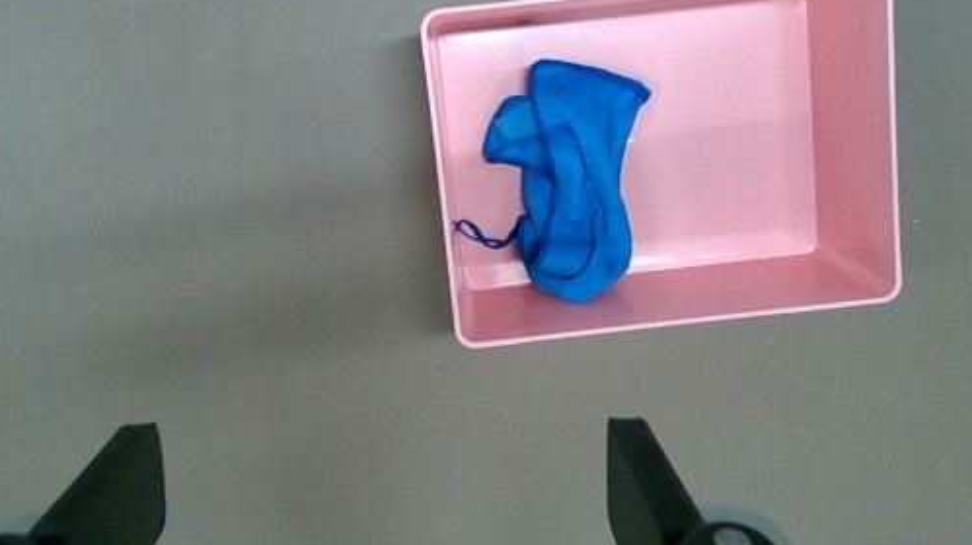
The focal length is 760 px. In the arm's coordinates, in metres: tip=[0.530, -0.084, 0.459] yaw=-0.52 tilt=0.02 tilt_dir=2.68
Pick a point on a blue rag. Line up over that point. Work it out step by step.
Blue rag: at (561, 133)
Spot straight below the gripper: (429, 167)
Error right in the picture ≈ 0.104 m
Error up in the picture ≈ 0.028 m
Picture right, in the arm's axes = (cos(yaw), sin(yaw)) = (cos(-0.52), sin(-0.52)) = (0.868, -0.497)
Picture up, in the arm's axes = (-sin(yaw), cos(yaw)) = (0.497, 0.868)
Move = error right × picture right + error up × picture up = 0.104 × (0.868, -0.497) + 0.028 × (0.497, 0.868) = (0.104, -0.027) m
New position = tip + move = (0.530, -0.084) + (0.104, -0.027) = (0.634, -0.111) m
Distance to move = √(0.104² + (-0.027)²) = 0.107 m
Already lined up (within 0.02 m)? 0.107 ≥ 0.02, so no
